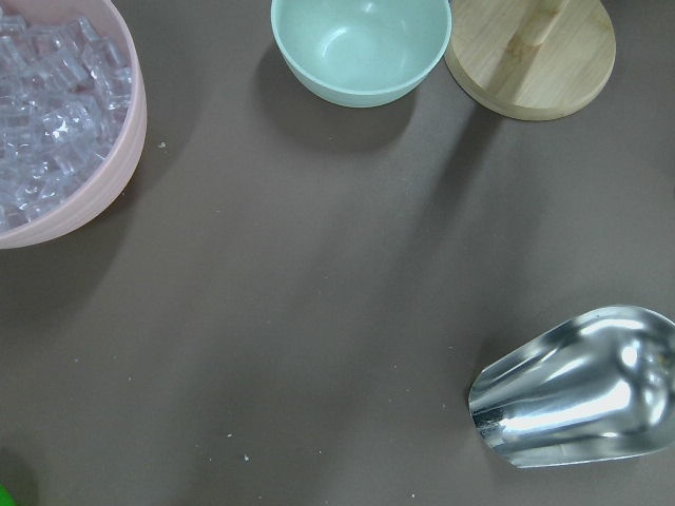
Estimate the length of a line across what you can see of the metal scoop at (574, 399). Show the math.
Actual size: about 9.4 cm
Opposite edges: (567, 322), (581, 462)
Size in the image = sqrt((581 - 567)^2 + (462 - 322)^2) = 141 px
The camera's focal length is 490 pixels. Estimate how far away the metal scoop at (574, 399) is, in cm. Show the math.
Distance from the camera = focal length * actual size / size in the image = 490 * 9.4 / 141 = 32.7 cm
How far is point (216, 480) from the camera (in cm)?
33.6
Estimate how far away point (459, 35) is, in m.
0.415
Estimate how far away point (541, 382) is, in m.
0.342
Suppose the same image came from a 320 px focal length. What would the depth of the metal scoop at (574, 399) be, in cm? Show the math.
Distance from the camera = focal length * actual size / size in the image = 320 * 9.4 / 141 = 21.3 cm
